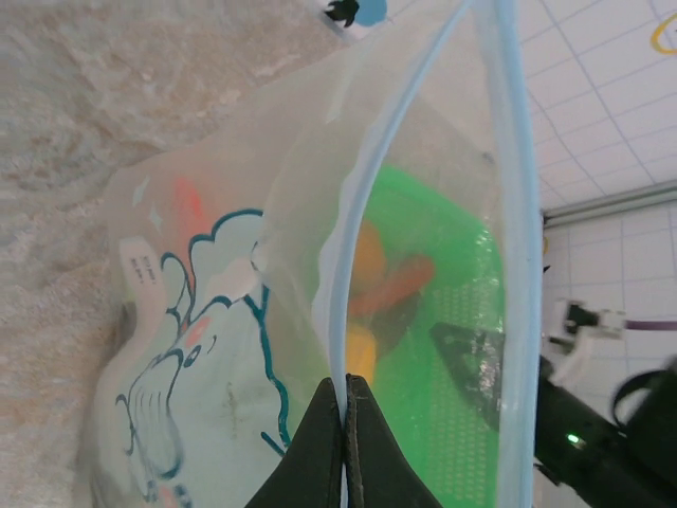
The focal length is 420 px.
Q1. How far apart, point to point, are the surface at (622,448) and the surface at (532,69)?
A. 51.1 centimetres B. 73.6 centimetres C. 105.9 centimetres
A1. A

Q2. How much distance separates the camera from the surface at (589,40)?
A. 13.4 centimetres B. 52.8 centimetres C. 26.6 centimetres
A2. B

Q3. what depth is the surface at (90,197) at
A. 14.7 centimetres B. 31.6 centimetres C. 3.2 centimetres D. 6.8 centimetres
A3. B

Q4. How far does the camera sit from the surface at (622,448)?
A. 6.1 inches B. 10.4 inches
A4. B

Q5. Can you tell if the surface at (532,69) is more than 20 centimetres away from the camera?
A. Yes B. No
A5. A

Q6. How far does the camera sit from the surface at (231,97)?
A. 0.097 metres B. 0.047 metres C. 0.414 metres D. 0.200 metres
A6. C

